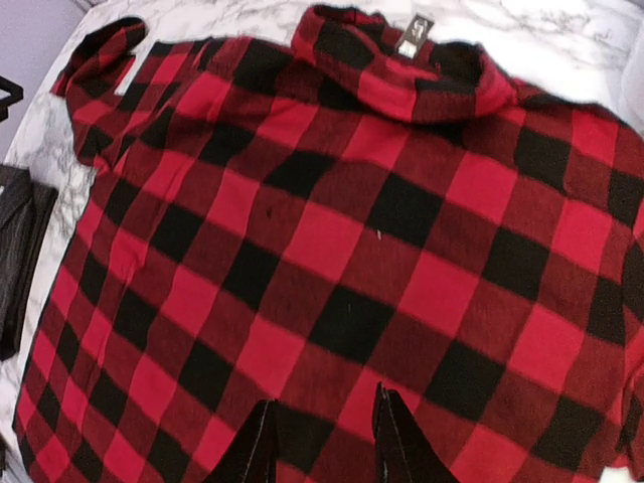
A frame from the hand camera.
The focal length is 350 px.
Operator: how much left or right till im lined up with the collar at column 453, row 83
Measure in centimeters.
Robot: right: 8.7
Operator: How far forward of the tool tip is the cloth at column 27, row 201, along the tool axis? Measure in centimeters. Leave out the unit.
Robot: 24.5
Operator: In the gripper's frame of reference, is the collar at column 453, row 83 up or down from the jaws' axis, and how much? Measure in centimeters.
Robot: up: 9.2
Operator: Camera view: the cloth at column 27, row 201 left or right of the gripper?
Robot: left
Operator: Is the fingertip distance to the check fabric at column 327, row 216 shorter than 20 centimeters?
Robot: Yep
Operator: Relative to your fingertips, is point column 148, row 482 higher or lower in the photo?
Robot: Lower
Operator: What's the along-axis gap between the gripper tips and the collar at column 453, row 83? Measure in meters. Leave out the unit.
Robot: 0.151
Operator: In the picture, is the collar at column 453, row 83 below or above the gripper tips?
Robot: Above
